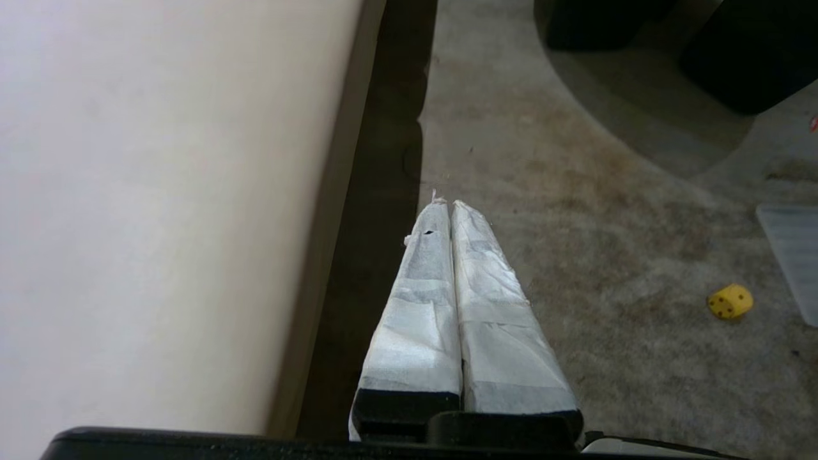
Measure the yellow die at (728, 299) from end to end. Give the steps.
Real size ~ 6.1 cm
Edges: (722, 287), (739, 318)
Size in the image = sqrt((739 - 722)**2 + (318 - 287)**2) = 35 px
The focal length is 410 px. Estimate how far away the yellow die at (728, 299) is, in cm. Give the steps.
Distance from the camera = focal length * real size / size in the image = 410 * 6.1 / 35 = 71.5 cm
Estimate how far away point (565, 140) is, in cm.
94.7
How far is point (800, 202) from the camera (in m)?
0.94
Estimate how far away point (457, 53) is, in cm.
104.2
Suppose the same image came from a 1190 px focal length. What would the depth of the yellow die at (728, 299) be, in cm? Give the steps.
Distance from the camera = focal length * real size / size in the image = 1190 * 6.1 / 35 = 207.4 cm
